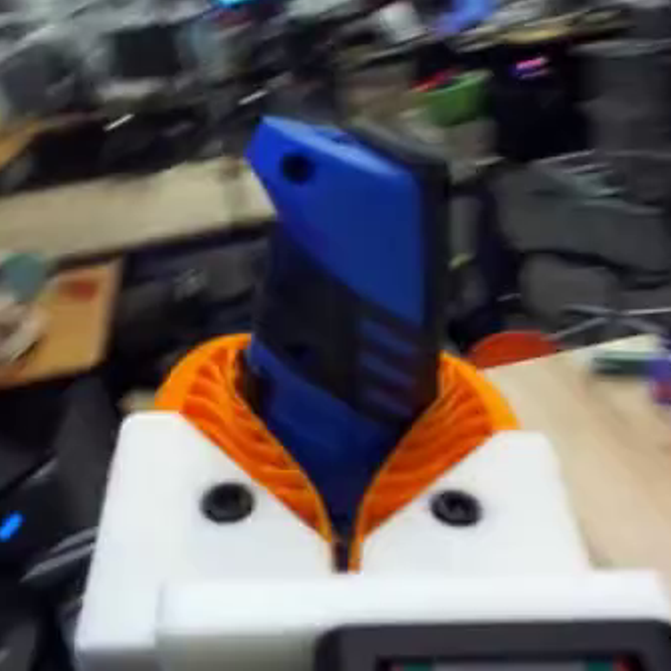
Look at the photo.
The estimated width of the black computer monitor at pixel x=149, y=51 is 15.0in.
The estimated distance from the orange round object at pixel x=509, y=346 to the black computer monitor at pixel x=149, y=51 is 155.2in.
